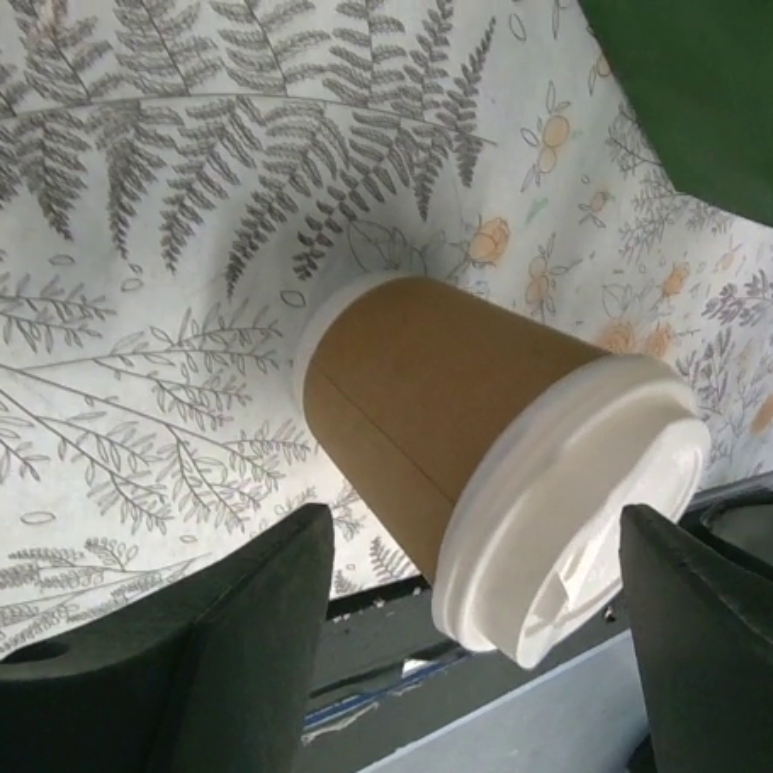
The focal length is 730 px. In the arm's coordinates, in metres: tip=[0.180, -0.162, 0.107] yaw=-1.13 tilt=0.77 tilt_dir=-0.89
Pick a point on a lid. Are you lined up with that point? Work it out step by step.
Lid: pixel (603, 449)
Where the gripper would land, going straight down: (241, 316)
Gap right in the picture ≈ 0.034 m
Gap up in the picture ≈ -0.001 m
Picture right, in the arm's axes = (cos(yaw), sin(yaw)) = (cos(-1.13), sin(-1.13)) = (0.427, -0.904)
Picture up, in the arm's axes = (-sin(yaw), cos(yaw)) = (0.904, 0.427)
Move = gap right × picture right + gap up × picture up = 0.034 × (0.427, -0.904) + (-0.001) × (0.904, 0.427) = (0.014, -0.031) m
Target = tip + move = (0.180, -0.162) + (0.014, -0.031) = (0.194, -0.193) m
Length of the move = √(0.014² + (-0.031)²) = 0.034 m
Lined up (within 0.02 m)? 0.034 ≥ 0.02, so no
